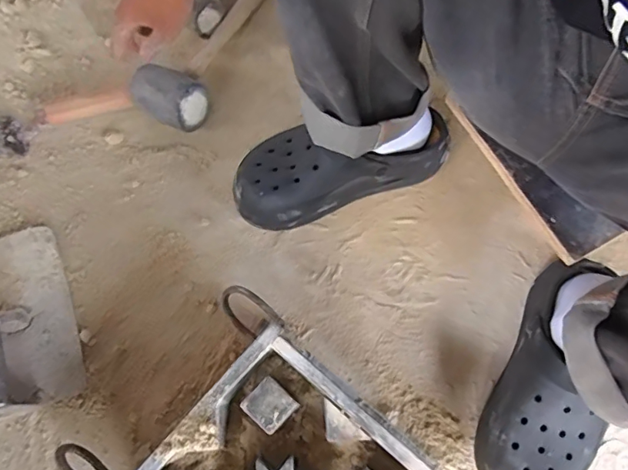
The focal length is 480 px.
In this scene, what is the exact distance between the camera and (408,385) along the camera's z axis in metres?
0.56

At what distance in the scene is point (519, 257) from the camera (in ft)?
1.97

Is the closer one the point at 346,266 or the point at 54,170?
the point at 346,266

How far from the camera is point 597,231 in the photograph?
1.738 feet

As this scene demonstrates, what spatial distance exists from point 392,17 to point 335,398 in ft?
1.04

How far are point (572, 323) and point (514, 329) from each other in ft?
0.48

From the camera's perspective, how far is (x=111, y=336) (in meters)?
0.57

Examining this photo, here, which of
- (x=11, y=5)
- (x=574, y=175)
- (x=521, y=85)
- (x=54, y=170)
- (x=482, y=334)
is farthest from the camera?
(x=11, y=5)

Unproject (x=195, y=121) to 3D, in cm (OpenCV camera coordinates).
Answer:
(-16.2, -15.2, 67.5)

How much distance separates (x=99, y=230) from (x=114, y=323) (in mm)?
131

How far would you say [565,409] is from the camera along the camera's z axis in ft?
1.54

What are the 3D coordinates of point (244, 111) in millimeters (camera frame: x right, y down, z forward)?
(-101, -173, 711)

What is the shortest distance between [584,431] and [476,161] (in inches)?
13.66

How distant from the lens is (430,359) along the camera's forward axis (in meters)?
0.57

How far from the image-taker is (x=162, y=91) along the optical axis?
2.137 ft

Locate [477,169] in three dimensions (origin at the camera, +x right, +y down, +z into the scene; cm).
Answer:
(21.3, -8.1, 64.4)

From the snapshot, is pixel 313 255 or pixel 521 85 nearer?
pixel 521 85

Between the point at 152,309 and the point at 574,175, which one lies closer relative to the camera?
the point at 574,175

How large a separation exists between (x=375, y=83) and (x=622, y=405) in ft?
1.17

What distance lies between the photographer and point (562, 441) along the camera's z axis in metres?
0.47

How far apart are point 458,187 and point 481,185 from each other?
0.095ft

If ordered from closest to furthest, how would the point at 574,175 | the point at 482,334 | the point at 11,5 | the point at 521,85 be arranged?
the point at 521,85 → the point at 574,175 → the point at 482,334 → the point at 11,5

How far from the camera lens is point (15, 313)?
22.85 inches
